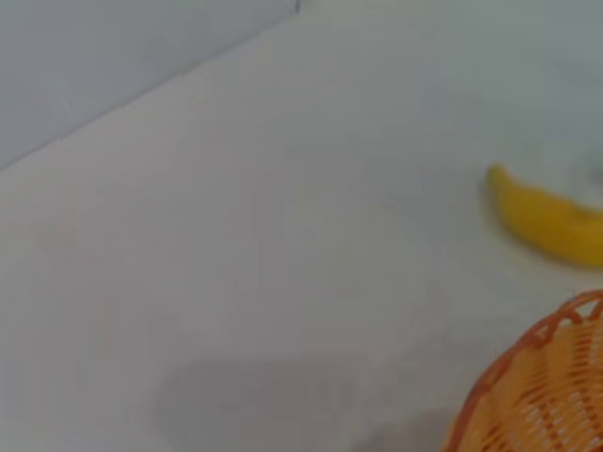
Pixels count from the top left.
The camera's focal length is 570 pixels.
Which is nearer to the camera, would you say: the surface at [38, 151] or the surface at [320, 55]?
The surface at [38, 151].
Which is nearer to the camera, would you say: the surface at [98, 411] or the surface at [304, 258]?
The surface at [98, 411].
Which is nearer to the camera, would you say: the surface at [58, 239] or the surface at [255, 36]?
The surface at [58, 239].
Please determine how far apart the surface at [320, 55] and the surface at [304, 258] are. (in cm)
27.8cm.
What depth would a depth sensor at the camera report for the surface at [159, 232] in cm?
40.4cm.
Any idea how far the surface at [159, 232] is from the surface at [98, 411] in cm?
13.5cm.
